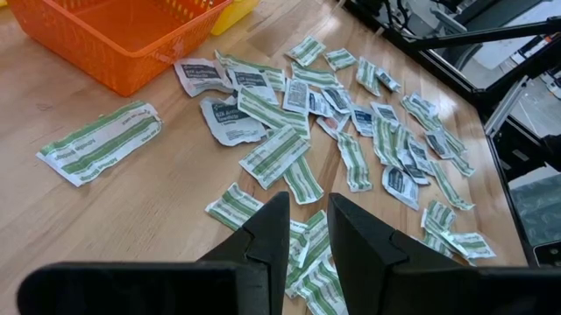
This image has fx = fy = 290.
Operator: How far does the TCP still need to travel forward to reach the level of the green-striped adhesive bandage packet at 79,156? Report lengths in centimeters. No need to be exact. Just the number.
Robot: 8
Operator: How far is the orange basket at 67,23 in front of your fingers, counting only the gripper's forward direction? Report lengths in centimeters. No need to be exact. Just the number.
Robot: 11
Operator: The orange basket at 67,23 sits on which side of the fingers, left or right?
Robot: left
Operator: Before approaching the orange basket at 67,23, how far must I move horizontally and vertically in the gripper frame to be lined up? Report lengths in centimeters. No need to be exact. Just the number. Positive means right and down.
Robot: [-15, -8]
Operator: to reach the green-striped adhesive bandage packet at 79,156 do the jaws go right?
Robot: no
